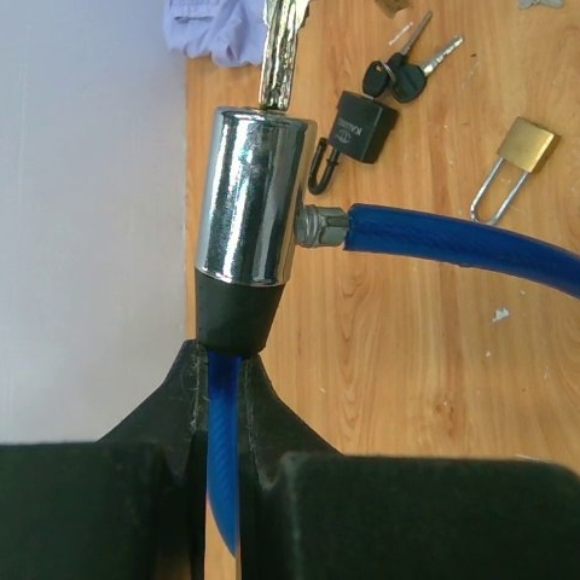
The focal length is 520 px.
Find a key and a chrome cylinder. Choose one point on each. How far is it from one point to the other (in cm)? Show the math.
Key: pixel (412, 75), depth ≈ 41.6 cm
Chrome cylinder: pixel (262, 139), depth ≈ 11.3 cm
Offset in the image plane ≈ 20.0 cm
Depth offset = 41.6 - 11.3 = 30.3 cm
Total distance = sqrt(offset in the image plane^2 + depth offset^2) = sqrt(20.0^2 + 30.3^2) = 36.3 cm
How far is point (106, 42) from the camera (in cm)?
74.1
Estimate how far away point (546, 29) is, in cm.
33.3
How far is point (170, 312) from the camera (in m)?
0.756
